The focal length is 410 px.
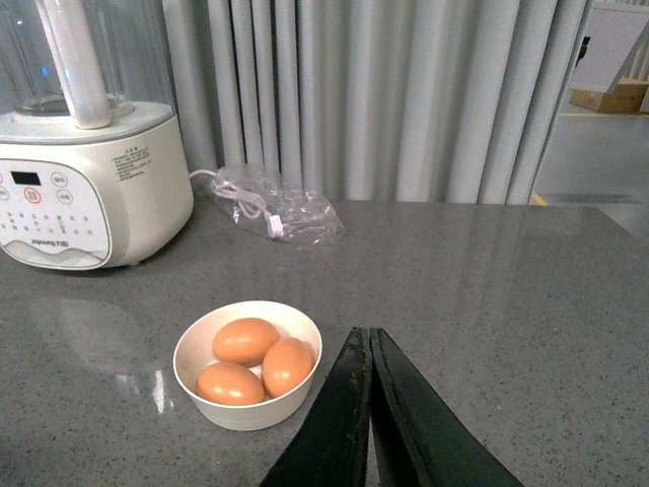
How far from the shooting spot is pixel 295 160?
0.685 m

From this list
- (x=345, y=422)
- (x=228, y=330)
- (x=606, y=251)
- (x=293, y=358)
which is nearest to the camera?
(x=345, y=422)

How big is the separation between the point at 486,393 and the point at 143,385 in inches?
11.72

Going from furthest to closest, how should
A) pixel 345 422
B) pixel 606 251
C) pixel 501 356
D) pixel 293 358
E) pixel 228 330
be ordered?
1. pixel 606 251
2. pixel 501 356
3. pixel 228 330
4. pixel 293 358
5. pixel 345 422

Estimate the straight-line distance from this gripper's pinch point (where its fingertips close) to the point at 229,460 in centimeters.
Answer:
24.5

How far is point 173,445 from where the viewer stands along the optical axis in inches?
11.88

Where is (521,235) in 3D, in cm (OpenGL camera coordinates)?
(29.1, 1.9, -59.5)

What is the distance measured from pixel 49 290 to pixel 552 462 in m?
0.535

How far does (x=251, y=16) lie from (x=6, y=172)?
0.368 meters

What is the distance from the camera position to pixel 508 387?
1.146 feet

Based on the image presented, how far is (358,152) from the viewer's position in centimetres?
68.4

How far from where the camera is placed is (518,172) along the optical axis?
68.1 centimetres

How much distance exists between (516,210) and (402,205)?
0.189 meters

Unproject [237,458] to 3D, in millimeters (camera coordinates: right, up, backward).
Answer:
(-64, -153, -294)

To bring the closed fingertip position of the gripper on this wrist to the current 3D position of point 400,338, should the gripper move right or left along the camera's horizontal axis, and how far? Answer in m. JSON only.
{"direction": "right", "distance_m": 0.067}

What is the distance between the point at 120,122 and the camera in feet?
1.510

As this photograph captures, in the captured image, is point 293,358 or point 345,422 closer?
point 345,422

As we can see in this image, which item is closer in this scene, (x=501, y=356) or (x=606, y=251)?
(x=501, y=356)

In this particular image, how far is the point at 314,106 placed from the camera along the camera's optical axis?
2.062 feet

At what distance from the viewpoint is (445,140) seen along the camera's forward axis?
68.8 cm

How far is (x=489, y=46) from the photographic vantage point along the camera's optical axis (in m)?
0.577

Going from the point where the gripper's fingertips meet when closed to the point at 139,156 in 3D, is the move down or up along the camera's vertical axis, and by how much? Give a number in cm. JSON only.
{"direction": "up", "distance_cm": 12.6}

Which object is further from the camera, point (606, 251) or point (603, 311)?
point (606, 251)

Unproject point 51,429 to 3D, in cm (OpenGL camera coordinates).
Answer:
(-21.5, -14.2, -31.4)

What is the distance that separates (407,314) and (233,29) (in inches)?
18.34

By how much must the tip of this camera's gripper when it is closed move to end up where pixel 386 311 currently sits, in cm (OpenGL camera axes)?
(5.9, -4.7, -34.0)
